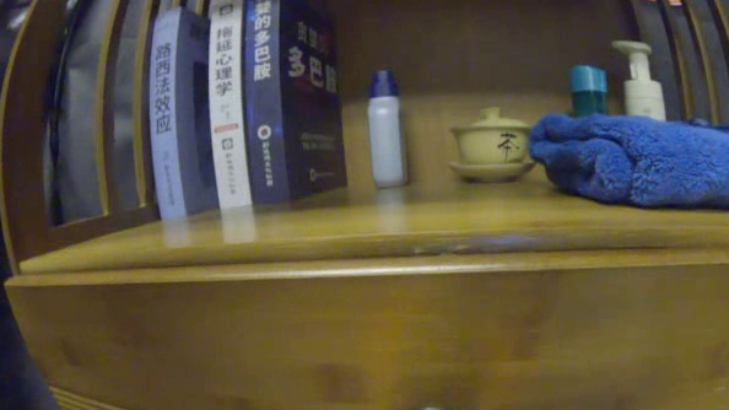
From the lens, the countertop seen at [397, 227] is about 15.3 cm away.
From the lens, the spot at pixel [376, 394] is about 12.5 cm away.
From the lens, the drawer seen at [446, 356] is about 11.9 cm away.
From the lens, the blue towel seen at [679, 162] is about 14.5 cm away.
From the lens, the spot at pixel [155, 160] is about 34.9 cm away.
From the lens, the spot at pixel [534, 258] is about 12.3 cm away.
